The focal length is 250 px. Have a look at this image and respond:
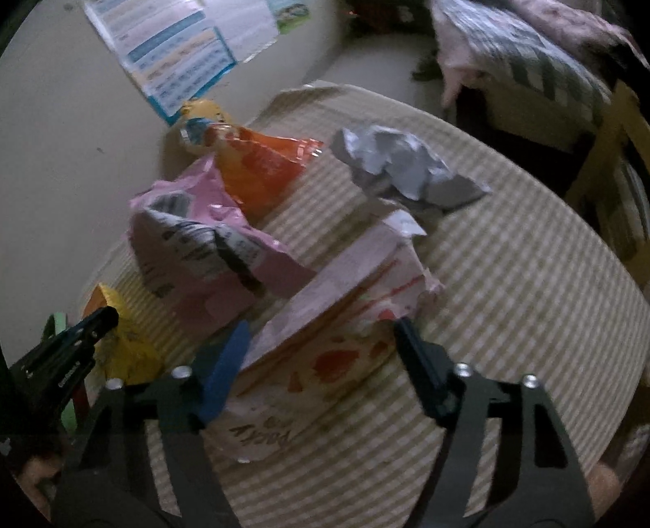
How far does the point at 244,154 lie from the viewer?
0.20 metres

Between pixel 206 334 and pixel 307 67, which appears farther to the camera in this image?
pixel 307 67

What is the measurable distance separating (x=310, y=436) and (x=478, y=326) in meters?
0.12

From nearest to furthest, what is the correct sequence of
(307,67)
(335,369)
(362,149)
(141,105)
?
(335,369) → (362,149) → (141,105) → (307,67)

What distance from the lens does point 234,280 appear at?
0.15 metres

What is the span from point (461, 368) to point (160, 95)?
82.5 centimetres

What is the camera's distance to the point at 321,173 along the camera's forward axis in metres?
0.21

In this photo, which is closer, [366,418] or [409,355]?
[409,355]

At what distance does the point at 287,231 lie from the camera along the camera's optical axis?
0.20m

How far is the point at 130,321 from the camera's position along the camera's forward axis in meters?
0.18

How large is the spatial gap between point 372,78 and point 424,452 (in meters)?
1.48

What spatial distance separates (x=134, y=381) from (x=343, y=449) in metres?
0.17

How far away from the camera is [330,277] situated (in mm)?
109

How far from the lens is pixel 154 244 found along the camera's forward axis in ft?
0.39

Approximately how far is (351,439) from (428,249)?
5.16 inches

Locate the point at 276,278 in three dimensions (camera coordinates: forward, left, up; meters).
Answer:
(0.146, 0.028, -0.009)

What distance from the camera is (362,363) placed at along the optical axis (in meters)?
0.12

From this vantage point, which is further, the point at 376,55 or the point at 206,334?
the point at 376,55

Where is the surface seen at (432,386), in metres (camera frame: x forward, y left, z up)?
(0.070, -0.035, -0.040)

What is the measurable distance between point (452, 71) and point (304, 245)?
0.38m

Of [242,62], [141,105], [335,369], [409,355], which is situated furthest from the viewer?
[242,62]

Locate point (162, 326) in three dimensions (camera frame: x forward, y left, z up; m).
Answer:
(0.191, 0.148, -0.058)

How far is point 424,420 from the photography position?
11.7 centimetres
